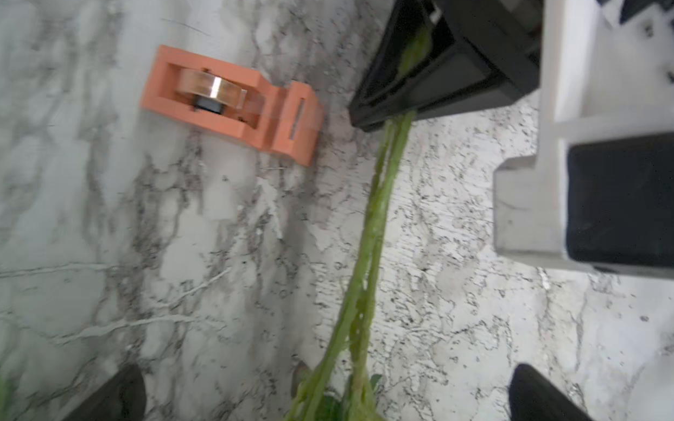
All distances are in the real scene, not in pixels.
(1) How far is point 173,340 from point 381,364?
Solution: 156 millimeters
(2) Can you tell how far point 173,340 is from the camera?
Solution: 282 millimeters
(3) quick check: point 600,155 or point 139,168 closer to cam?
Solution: point 600,155
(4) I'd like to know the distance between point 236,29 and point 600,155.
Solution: 270 millimeters
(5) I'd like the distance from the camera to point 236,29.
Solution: 282 millimeters
